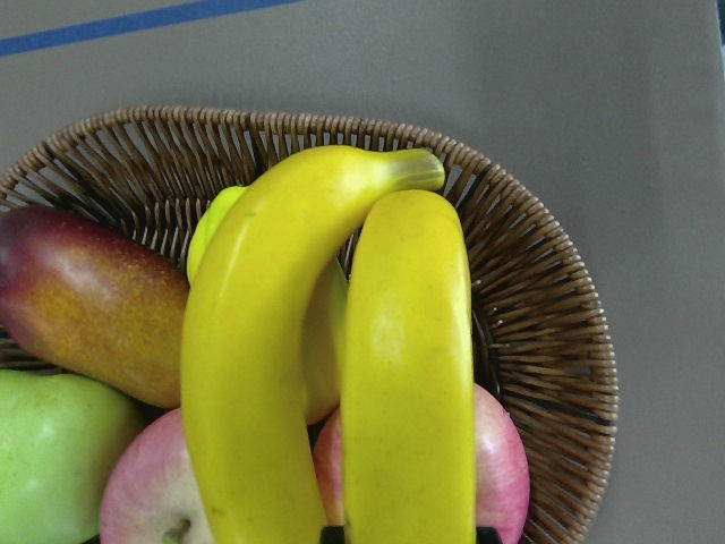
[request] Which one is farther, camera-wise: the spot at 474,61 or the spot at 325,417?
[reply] the spot at 474,61
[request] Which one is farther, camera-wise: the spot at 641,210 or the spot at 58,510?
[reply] the spot at 641,210
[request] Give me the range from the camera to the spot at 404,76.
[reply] 26.3 cm
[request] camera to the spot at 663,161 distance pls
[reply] 24.3 cm
